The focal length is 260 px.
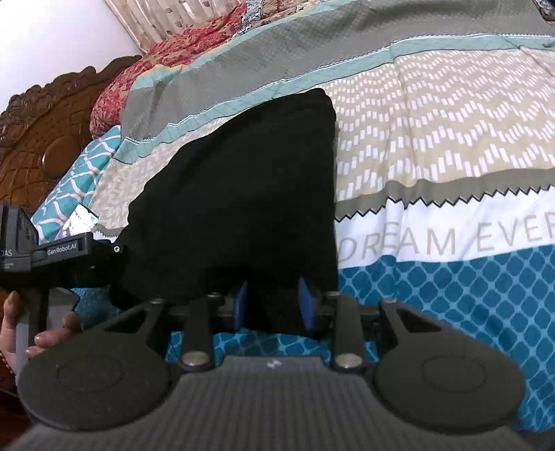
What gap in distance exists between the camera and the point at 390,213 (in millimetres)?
178

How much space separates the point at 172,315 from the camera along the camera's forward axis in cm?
8.2

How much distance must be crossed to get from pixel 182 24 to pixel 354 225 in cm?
150.1

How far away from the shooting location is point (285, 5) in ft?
2.343

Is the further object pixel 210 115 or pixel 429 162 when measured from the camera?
pixel 210 115

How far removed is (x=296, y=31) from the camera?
505mm

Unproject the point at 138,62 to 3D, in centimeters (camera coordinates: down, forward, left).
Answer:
(-79.7, 95.9, 68.5)

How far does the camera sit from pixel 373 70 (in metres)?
0.357

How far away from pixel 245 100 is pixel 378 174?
0.431 meters

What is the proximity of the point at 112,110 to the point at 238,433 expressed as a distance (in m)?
1.075

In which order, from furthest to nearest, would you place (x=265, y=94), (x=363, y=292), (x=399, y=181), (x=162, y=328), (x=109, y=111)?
(x=109, y=111), (x=265, y=94), (x=399, y=181), (x=363, y=292), (x=162, y=328)

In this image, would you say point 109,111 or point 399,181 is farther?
point 109,111

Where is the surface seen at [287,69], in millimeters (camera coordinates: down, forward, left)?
(-360, 530, -25)

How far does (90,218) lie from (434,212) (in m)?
0.676

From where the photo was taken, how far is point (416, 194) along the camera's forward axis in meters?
0.178

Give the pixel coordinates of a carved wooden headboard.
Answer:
[38, 139]

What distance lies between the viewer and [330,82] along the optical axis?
399 millimetres

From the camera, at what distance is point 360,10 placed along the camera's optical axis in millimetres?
413
